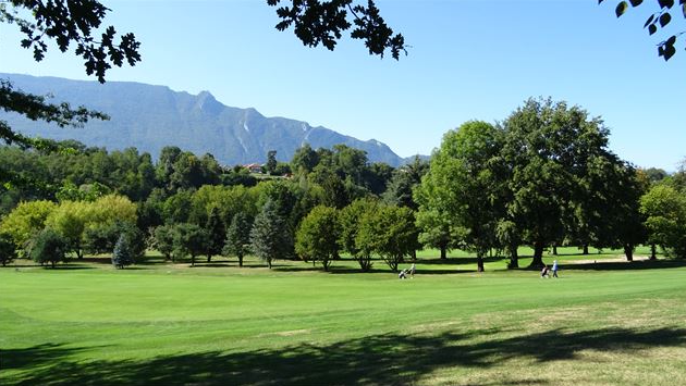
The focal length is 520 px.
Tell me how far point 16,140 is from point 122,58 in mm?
7055

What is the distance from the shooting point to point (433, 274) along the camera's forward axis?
54.5m

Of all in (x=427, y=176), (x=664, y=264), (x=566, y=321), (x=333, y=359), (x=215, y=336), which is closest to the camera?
(x=333, y=359)

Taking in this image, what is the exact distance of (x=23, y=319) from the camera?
24.0 meters

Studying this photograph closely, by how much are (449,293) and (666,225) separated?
1549 inches

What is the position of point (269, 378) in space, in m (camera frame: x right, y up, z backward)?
(-1.30, -3.30, -9.14)

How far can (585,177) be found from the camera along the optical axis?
52006 millimetres

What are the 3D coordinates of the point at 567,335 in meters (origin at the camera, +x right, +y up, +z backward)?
(4.76, -3.02, -10.93)

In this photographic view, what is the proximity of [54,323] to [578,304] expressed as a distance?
21.0m

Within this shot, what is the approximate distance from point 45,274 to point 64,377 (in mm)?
59140

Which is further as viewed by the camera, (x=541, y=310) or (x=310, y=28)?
(x=541, y=310)

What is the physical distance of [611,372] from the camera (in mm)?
7801

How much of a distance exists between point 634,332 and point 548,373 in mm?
4071

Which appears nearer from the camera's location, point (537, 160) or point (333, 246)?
point (537, 160)

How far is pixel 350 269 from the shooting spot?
230ft

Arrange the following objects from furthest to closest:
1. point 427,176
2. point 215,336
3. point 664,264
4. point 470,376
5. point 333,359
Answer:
point 427,176, point 664,264, point 215,336, point 333,359, point 470,376

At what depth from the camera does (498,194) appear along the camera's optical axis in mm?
55044

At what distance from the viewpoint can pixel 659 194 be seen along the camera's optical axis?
57960 mm

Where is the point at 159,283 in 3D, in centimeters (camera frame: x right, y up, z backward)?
(-1728, -852, -4867)

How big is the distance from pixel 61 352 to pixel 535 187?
46515 millimetres

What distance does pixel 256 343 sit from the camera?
13858mm

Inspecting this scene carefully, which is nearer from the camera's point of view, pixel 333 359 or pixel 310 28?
pixel 310 28

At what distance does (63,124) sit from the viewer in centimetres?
1458
